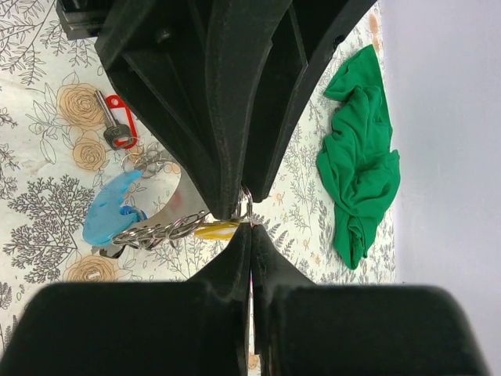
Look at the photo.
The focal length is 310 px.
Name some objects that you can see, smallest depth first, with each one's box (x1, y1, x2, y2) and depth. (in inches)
- yellow plastic tag: [194, 222, 240, 240]; 6.1 in
- metal chain: [112, 211, 209, 249]; 7.1 in
- green cloth: [317, 45, 400, 269]; 19.4 in

